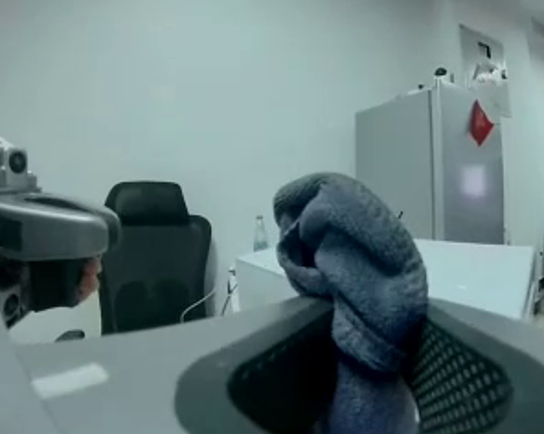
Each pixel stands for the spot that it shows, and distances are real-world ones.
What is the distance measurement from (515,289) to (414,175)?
2.631ft

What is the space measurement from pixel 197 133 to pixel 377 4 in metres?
1.326

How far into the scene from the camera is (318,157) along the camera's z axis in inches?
55.50

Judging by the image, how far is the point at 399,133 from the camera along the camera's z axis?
1005 millimetres

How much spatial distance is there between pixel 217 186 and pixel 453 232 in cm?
104.9

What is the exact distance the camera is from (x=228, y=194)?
4.519ft

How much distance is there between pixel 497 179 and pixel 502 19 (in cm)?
148.3

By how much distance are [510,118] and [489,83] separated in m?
0.307

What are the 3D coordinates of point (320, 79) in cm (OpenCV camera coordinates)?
(22.4, -72.4, 135.8)

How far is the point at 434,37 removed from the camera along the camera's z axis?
135.4 cm

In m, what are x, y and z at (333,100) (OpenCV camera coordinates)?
(0.302, -0.622, 1.381)

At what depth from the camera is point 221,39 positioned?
50.12 inches

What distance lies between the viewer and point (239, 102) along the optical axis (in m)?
1.329

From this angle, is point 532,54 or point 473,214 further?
point 532,54

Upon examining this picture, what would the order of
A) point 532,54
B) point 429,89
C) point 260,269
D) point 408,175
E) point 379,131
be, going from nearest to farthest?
point 260,269 < point 429,89 < point 408,175 < point 379,131 < point 532,54

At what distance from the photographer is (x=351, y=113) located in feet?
4.601

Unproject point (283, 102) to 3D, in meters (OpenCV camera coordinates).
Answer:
(0.037, -0.572, 1.352)

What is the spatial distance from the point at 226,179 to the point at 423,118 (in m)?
0.928

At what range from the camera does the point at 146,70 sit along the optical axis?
125.5cm

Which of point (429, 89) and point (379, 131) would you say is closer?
point (429, 89)

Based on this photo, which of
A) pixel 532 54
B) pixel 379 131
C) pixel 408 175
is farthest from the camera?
pixel 532 54

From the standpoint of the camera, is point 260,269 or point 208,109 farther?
point 208,109

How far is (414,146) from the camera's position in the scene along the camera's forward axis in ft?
3.071
